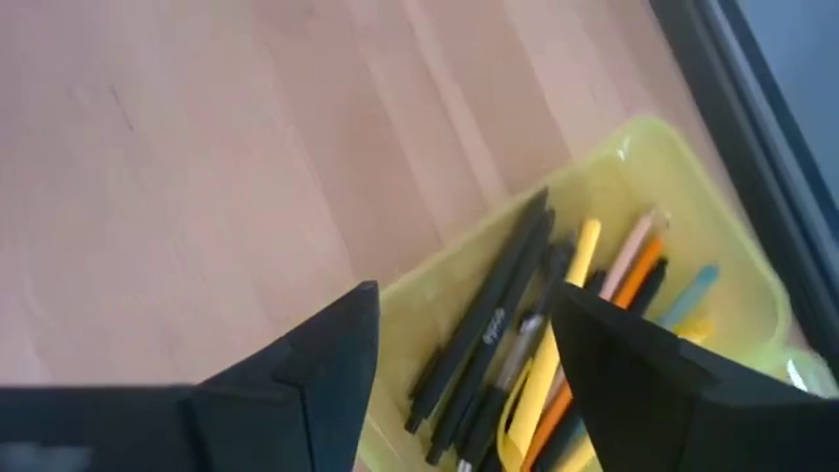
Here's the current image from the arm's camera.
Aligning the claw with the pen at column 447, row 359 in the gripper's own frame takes 4 mm right and 72 mm down.
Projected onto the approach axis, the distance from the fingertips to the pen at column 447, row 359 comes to 74 mm.
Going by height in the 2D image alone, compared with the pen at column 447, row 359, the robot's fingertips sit higher.
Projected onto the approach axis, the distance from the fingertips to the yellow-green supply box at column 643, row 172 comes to 148 mm.
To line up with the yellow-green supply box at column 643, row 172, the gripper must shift right.
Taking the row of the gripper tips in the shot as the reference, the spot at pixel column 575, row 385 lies below it.
